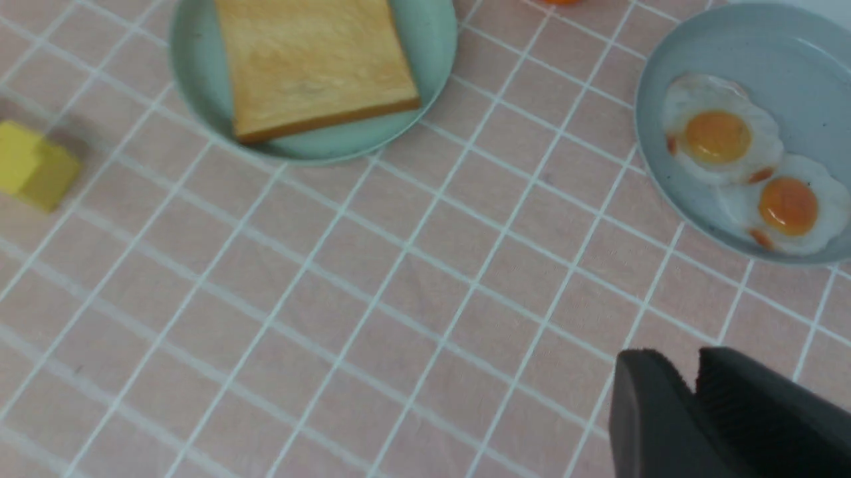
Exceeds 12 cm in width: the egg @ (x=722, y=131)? no
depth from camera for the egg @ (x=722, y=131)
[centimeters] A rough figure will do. It's 40 cm away.
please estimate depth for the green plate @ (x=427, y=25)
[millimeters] 432 mm.
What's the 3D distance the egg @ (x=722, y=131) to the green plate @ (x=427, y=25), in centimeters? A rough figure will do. Around 21 cm, point to point.
